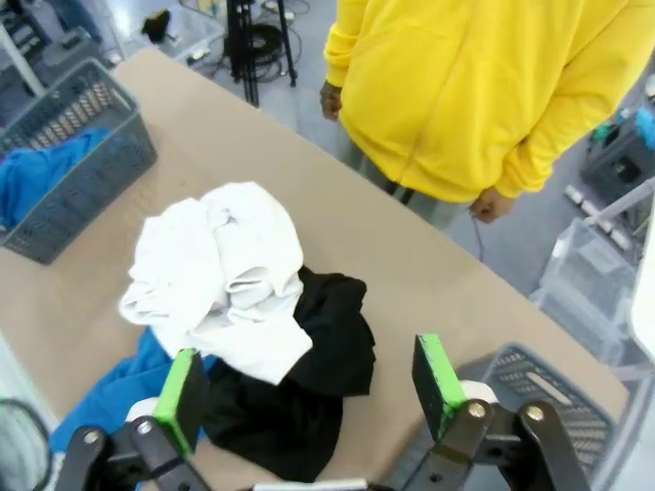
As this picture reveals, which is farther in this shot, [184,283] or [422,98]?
[422,98]

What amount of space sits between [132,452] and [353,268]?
44.4 cm

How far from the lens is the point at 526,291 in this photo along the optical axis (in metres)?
1.47

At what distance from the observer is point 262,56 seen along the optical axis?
1815 millimetres

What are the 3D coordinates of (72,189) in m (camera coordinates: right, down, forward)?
(-0.362, -0.093, 0.434)

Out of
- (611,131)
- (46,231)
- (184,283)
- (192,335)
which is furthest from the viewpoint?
(611,131)

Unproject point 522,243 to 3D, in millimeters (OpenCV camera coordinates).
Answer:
(889, -53, 1543)

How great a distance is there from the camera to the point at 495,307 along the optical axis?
0.51 metres

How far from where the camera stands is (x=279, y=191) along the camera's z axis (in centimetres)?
55.2

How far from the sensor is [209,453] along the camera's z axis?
42.0cm

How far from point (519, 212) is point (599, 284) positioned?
1.826 ft

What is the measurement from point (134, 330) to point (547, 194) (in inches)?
73.28

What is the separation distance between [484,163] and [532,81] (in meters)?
0.19

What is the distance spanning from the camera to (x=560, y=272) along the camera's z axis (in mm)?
1473

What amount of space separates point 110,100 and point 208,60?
1448 millimetres

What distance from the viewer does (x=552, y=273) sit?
4.455ft

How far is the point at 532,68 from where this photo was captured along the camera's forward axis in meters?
0.42

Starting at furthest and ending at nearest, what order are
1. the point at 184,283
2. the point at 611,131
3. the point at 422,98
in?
the point at 611,131 → the point at 422,98 → the point at 184,283

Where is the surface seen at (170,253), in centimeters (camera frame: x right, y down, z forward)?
(-19.6, -0.3, 43.6)

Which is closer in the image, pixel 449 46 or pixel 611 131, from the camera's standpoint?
pixel 449 46

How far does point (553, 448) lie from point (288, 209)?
0.50 meters

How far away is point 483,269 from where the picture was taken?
526 mm
